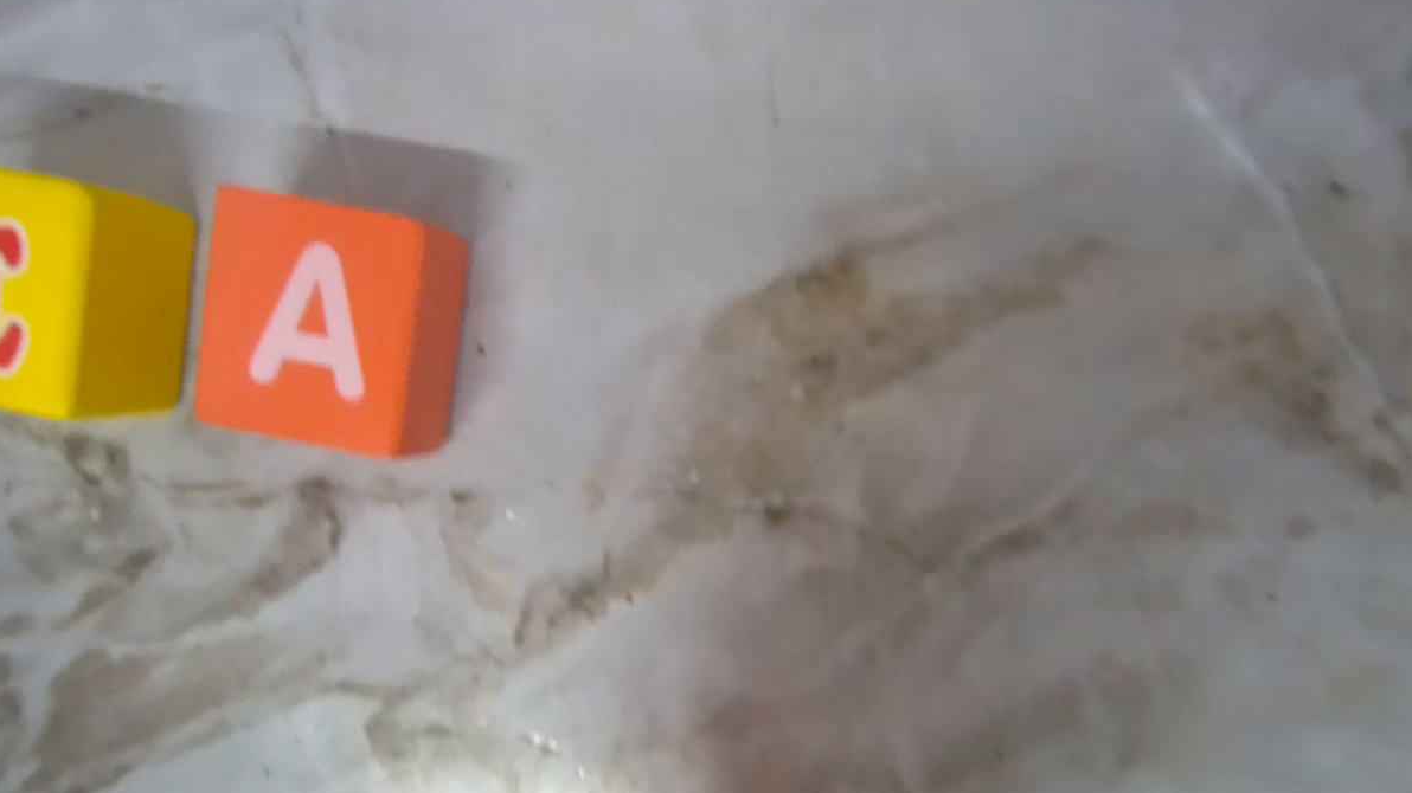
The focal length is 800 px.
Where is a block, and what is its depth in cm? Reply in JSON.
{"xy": [30, 269], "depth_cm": 10.2}
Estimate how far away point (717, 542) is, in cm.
11.7
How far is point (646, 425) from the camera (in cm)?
11.7
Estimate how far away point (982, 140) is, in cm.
11.1
